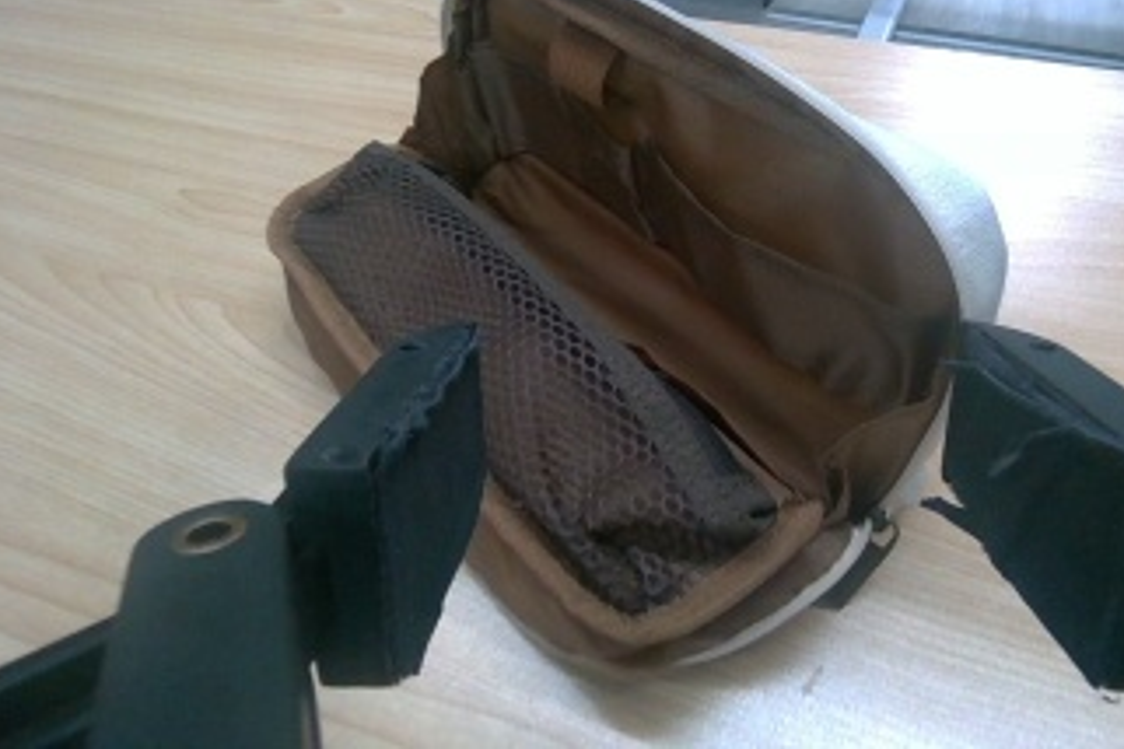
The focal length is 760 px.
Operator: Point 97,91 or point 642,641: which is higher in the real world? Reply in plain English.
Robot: Of point 97,91 and point 642,641, point 642,641 is higher.
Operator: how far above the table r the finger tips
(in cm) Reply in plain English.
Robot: The tool tip's height over the table is 11.9 cm.
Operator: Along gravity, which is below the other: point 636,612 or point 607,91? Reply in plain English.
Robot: Of point 636,612 and point 607,91, point 636,612 is lower.
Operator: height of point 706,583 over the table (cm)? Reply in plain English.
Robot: Point 706,583 is 4.1 cm above the table.
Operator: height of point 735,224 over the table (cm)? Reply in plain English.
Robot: Measured up from the table, point 735,224 is at 6.3 cm.
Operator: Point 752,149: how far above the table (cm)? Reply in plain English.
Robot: Measured up from the table, point 752,149 is at 8.9 cm.
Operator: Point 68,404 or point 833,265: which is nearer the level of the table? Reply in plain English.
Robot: The one that's lower is point 68,404.
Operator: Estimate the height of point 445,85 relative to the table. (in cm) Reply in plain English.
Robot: Relative to the table, the height of point 445,85 is 5.7 cm.
